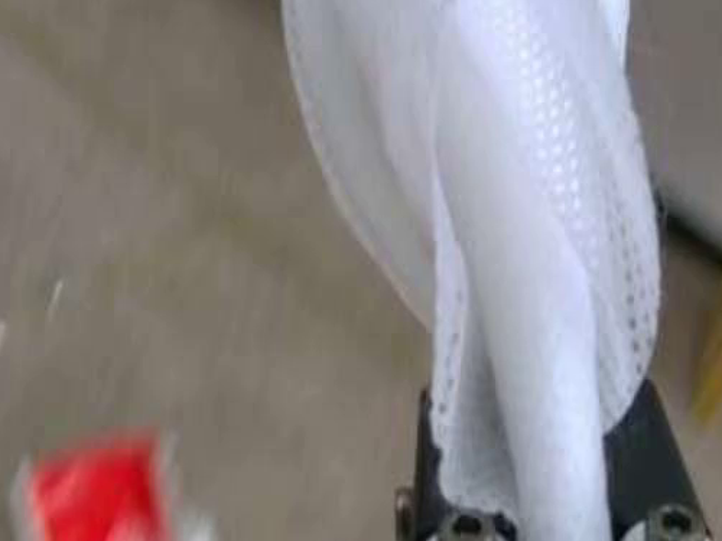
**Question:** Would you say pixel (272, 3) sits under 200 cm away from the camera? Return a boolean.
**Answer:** True

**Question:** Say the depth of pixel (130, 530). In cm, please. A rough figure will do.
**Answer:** 49 cm

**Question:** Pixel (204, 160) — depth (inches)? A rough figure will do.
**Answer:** 36 in

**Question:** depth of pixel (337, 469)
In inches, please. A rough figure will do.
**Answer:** 25 in

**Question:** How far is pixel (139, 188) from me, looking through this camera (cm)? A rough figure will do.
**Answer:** 83 cm

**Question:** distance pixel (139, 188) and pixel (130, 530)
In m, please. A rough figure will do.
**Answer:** 0.41 m

